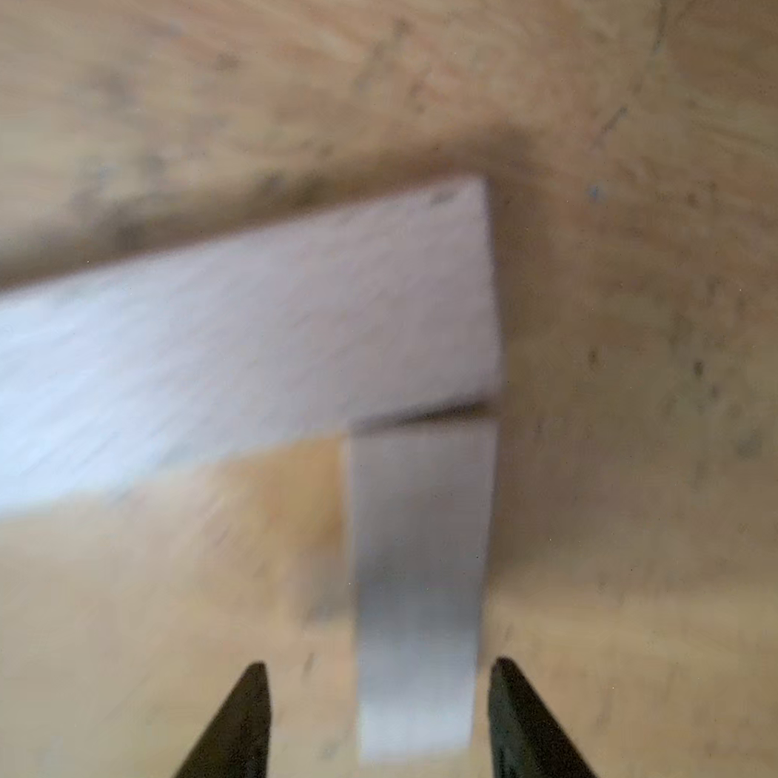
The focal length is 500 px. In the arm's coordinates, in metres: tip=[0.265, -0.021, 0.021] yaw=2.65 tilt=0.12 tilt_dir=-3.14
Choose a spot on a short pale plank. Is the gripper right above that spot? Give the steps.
Short pale plank: pixel (418, 582)
Spot straight below the gripper: (368, 678)
Error right in the picture ≈ 0.009 m
Error up in the picture ≈ 0.023 m
Picture right, in the arm's axes = (cos(yaw), sin(yaw)) = (cos(2.65), sin(2.65)) = (-0.882, 0.472)
Picture up, in the arm's axes = (-sin(yaw), cos(yaw)) = (-0.472, -0.882)
Move = error right × picture right + error up × picture up = 0.009 × (-0.882, 0.472) + 0.023 × (-0.472, -0.882) = (-0.019, -0.016) m
New position = tip + move = (0.265, -0.021) + (-0.019, -0.016) = (0.246, -0.037) m
Length of the move = √((-0.019)² + (-0.016)²) = 0.025 m
Lined up (within 0.02 m)? 0.025 ≥ 0.02, so no
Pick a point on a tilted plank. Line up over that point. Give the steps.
Tilted plank: pixel (172, 351)
Spot straight below the gripper: (368, 678)
Error right in the picture ≈ -0.027 m
Error up in the picture ≈ 0.063 m
Picture right, in the arm's axes = (cos(yaw), sin(yaw)) = (cos(2.65), sin(2.65)) = (-0.882, 0.472)
Picture up, in the arm's axes = (-sin(yaw), cos(yaw)) = (-0.472, -0.882)
Move = error right × picture right + error up × picture up = -0.027 × (-0.882, 0.472) + 0.063 × (-0.472, -0.882) = (-0.006, -0.068) m
New position = tip + move = (0.265, -0.021) + (-0.006, -0.068) = (0.259, -0.089) m
Length of the move = √((-0.006)² + (-0.068)²) = 0.068 m
Lined up already (within 0.02 m)? 0.068 ≥ 0.02, so no
